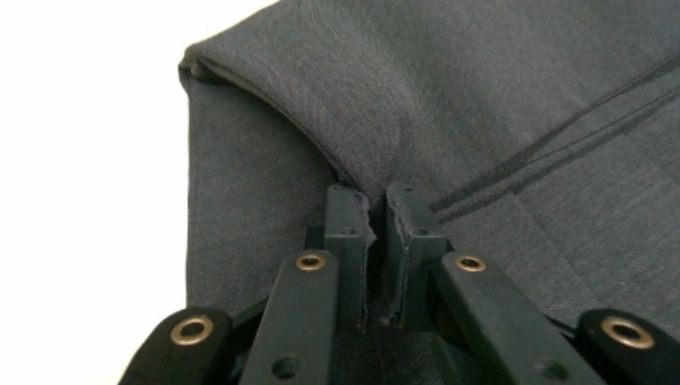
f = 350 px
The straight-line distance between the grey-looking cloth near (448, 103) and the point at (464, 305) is 9.6 cm.
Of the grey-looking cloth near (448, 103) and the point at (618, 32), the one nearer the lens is the grey-looking cloth near (448, 103).
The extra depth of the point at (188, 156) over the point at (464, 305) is 7.5 cm.
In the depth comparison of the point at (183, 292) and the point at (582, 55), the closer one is the point at (183, 292).
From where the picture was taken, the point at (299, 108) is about 11.8 cm away.
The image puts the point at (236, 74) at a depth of 13.2 cm.
